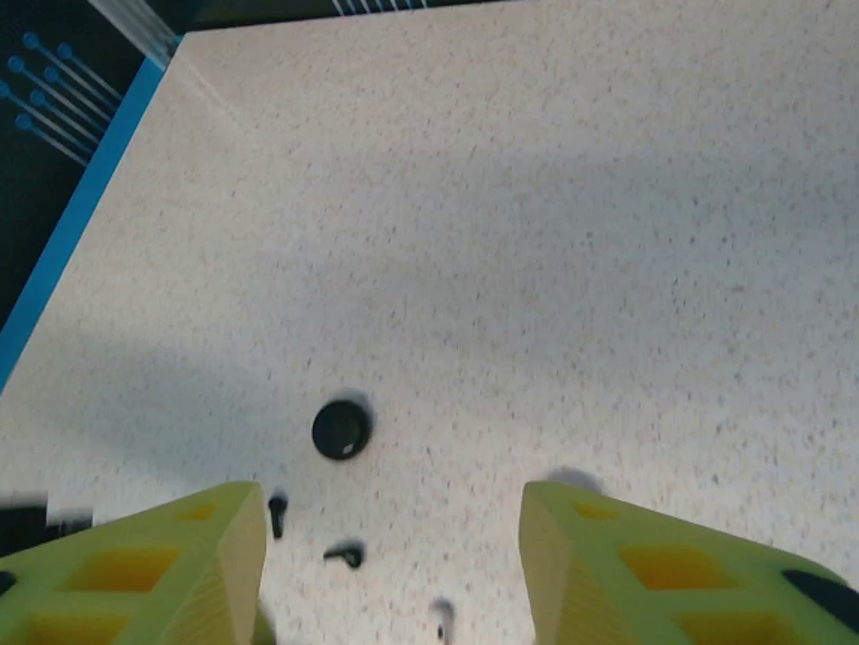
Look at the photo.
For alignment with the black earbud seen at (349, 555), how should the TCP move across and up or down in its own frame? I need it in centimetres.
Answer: 3 cm to the left; 29 cm down
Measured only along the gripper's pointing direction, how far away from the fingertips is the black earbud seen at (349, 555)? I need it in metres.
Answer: 0.23 m
